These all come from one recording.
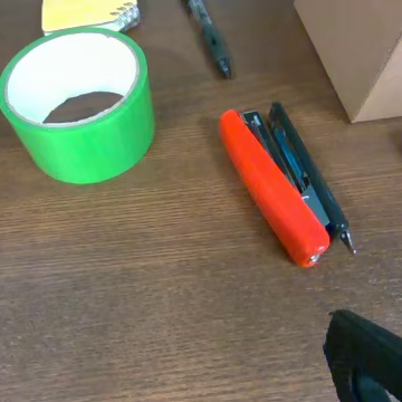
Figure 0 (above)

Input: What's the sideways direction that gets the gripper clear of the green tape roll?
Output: right
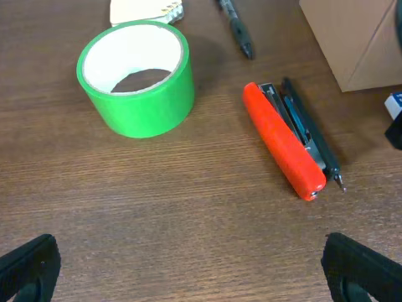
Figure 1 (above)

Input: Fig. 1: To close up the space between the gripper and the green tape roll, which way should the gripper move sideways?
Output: left
